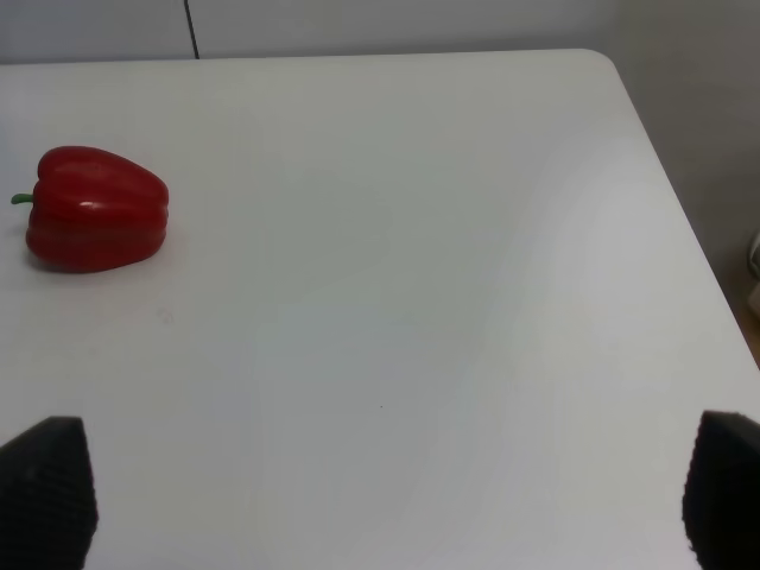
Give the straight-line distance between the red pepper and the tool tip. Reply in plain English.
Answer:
Straight-line range from the fingertips to the red pepper: 385 millimetres.
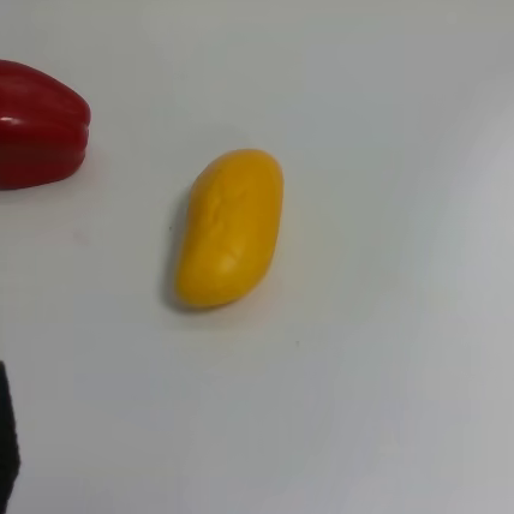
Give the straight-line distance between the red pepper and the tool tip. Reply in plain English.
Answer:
Straight-line range from the fingertips to the red pepper: 383 millimetres.
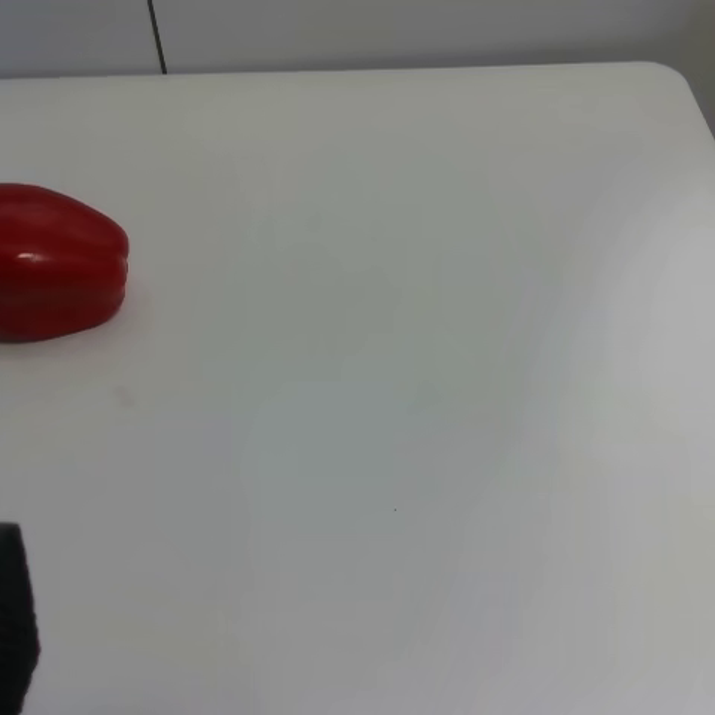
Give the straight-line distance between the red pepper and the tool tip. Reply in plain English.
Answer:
Straight-line range from the fingertips to the red pepper: 386 millimetres.
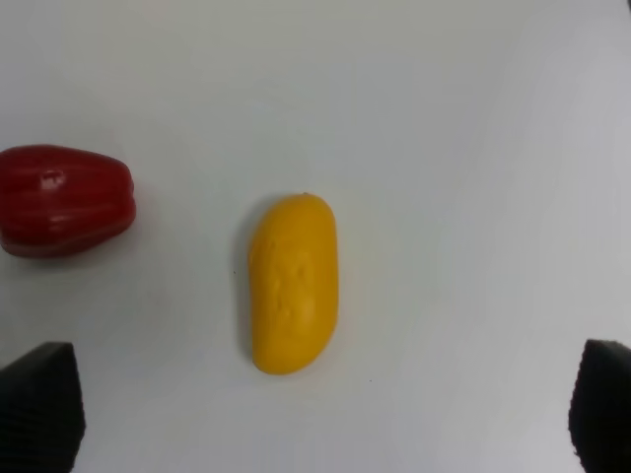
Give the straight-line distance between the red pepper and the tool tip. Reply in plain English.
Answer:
Straight-line range from the fingertips to the red pepper: 290 millimetres.
